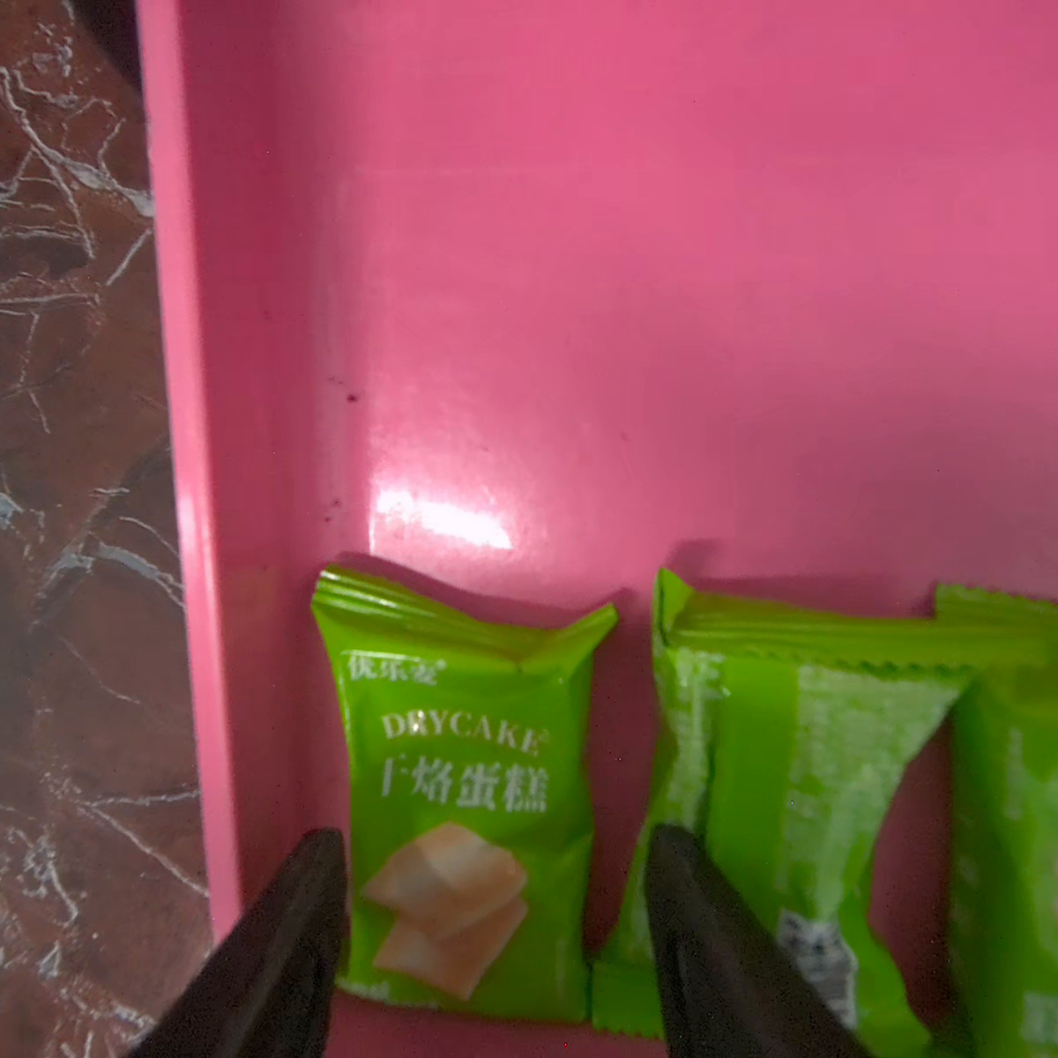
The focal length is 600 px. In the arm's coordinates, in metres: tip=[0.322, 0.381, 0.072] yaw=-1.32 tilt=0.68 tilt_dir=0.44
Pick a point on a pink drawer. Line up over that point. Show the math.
Pink drawer: pixel (760, 274)
Where the gripper would land: (500, 852)
Error right in the picture ~ 0.043 m
Error up in the picture ~ 0.084 m
Picture right, in the arm's axes = (cos(yaw), sin(yaw)) = (cos(-1.32), sin(-1.32)) = (0.248, -0.969)
Picture up, in the arm's axes = (-sin(yaw), cos(yaw)) = (0.969, 0.248)
Move = error right * picture right + error up * picture up = 0.043 * (0.248, -0.969) + 0.084 * (0.969, 0.248) = (0.092, -0.021) m
Goal = tip + move = (0.322, 0.381) + (0.092, -0.021) = (0.414, 0.360) m
Distance to move = sqrt(0.092**2 + (-0.021)**2) = 0.094 m
Lined up before the move (within 0.02 m)? 0.094 >= 0.02, so no
